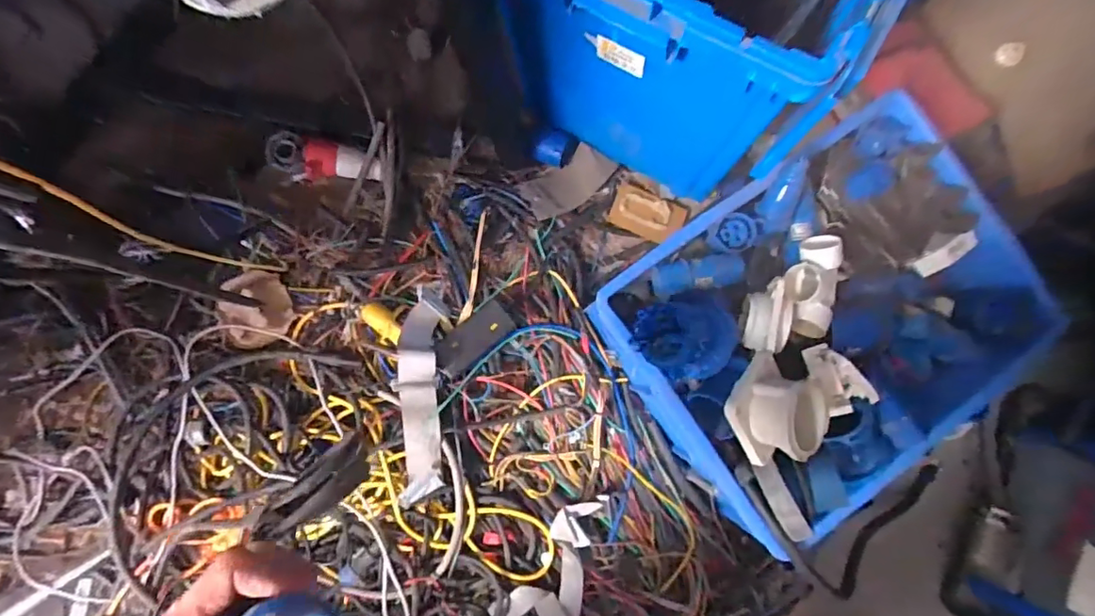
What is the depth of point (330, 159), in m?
0.835
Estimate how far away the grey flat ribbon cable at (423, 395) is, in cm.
77.6
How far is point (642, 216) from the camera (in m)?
0.908
